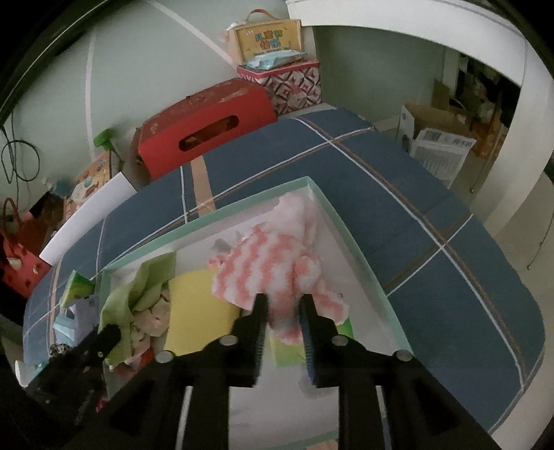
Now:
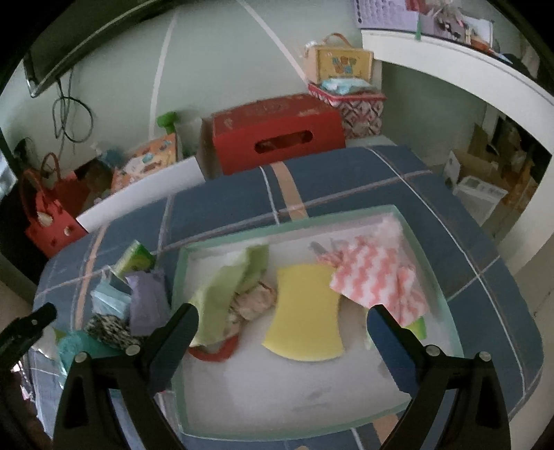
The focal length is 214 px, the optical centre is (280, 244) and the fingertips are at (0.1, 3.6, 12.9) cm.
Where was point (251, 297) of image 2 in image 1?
[153, 313]
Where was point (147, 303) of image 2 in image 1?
[85, 329]
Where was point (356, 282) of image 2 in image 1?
[240, 281]
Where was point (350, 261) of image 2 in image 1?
[234, 256]
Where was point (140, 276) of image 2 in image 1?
[78, 304]
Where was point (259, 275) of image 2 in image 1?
[160, 287]
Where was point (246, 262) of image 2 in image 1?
[137, 277]
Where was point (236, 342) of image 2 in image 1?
[150, 359]
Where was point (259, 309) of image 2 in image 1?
[156, 326]
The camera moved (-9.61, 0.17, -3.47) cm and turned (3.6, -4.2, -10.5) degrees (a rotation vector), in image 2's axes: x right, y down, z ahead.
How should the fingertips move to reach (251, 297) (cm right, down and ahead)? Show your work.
Same point in image 1: (153, 313)
Lens distortion: too large to triangulate
Estimated depth ≈ 21.4 cm
Right of the camera = (x − centre x) × depth / focal length = (251 − 280) × 21.4 / 214 = -2.9 cm
Down from the camera = (y − centre y) × depth / focal length = (297 − 244) × 21.4 / 214 = 5.3 cm
Offset = (right, down, depth) − fingertips = (-2.9, 5.3, 21.4) − (0.1, 3.6, 12.9) = (-3.0, 1.7, 8.5) cm
Between the fingers? no
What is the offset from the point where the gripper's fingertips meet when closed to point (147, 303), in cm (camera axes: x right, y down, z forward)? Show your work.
Same point in image 1: (85, 329)
Lens distortion: too large to triangulate
Estimated depth ≈ 22.2 cm
Right of the camera ≈ -16.6 cm
Down from the camera ≈ 7.4 cm
Offset = (right, down, depth) − fingertips = (-16.6, 7.4, 22.2) − (0.1, 3.6, 12.9) = (-16.7, 3.8, 9.3) cm
Between the fingers? no
